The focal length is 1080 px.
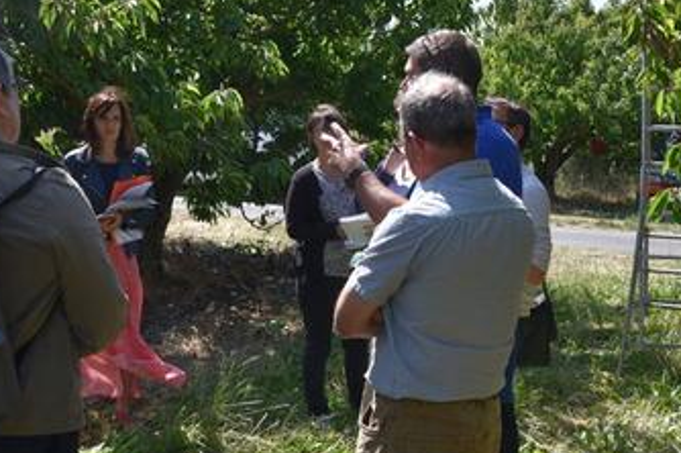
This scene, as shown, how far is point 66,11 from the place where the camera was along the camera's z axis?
21.1ft

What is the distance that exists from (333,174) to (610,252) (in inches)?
493

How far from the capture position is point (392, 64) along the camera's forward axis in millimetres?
10867

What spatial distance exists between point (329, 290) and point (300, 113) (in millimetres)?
5317

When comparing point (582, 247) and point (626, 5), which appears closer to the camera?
point (626, 5)

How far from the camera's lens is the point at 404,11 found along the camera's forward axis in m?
11.0

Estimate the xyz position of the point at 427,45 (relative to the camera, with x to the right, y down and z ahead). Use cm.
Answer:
(28, -59, 358)

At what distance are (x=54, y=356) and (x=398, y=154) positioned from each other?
2094mm

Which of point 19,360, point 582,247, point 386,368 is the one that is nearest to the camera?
point 19,360

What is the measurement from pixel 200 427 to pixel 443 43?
3163 millimetres

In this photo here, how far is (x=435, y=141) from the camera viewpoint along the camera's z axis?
291 cm

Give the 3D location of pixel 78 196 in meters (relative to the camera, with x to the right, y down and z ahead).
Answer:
(-0.61, -0.07, 2.48)

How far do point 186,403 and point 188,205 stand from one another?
4459 millimetres

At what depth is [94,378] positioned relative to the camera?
6.00 m

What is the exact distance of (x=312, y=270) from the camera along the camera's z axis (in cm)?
596

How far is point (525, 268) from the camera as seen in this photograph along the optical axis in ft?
9.68

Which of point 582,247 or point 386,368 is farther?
point 582,247

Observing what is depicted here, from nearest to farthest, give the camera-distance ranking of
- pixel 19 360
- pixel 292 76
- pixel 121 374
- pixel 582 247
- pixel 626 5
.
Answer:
pixel 19 360
pixel 626 5
pixel 121 374
pixel 292 76
pixel 582 247

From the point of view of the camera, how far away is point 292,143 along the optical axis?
35.7 ft

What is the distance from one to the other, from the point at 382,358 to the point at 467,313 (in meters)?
0.27

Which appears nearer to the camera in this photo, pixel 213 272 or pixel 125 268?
pixel 125 268

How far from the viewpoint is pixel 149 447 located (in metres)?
5.59

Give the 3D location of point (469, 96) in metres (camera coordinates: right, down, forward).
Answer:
(0.35, -0.35, 3.00)
